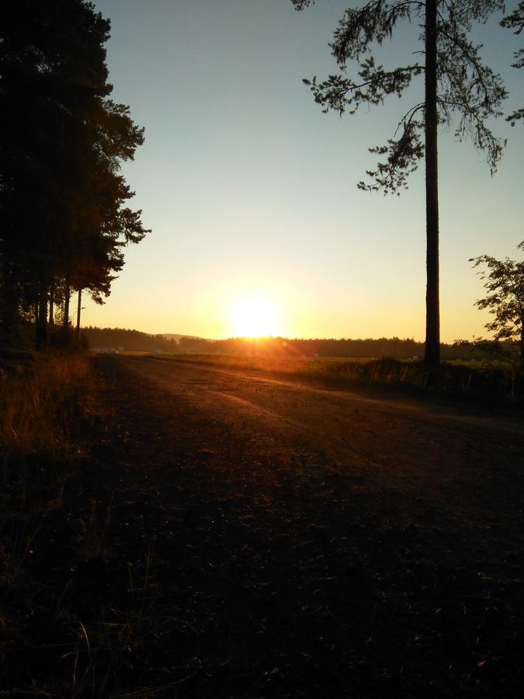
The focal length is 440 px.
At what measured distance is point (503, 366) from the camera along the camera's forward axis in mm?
11656

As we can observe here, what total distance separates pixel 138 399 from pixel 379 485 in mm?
5501

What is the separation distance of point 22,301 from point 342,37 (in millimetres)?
13719

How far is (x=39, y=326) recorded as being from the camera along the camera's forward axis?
2542 cm

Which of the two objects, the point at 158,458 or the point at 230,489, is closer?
the point at 230,489

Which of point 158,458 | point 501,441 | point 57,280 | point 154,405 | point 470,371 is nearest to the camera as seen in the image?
point 158,458

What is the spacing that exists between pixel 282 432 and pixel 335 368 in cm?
1046

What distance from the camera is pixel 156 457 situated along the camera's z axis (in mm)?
4074

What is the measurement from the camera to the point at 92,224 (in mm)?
13711

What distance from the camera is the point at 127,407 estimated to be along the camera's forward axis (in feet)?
22.8

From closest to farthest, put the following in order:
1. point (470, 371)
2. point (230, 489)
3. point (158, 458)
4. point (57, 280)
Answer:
point (230, 489) → point (158, 458) → point (470, 371) → point (57, 280)

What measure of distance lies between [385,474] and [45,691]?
280 cm

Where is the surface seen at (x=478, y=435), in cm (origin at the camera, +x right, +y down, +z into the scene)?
(259, 103, 523)

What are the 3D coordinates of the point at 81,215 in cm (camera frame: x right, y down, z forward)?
(-541, -401, 1308)

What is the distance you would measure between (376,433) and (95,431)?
3.27 meters

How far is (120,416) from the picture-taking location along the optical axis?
238 inches

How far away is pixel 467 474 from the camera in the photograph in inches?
145

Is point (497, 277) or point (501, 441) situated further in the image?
point (497, 277)

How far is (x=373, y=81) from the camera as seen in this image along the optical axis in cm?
1377

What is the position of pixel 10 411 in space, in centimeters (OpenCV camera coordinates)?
(-275, 67, 478)

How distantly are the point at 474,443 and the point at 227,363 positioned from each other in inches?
726

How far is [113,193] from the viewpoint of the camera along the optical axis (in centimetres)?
1570

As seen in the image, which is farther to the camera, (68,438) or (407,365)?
(407,365)
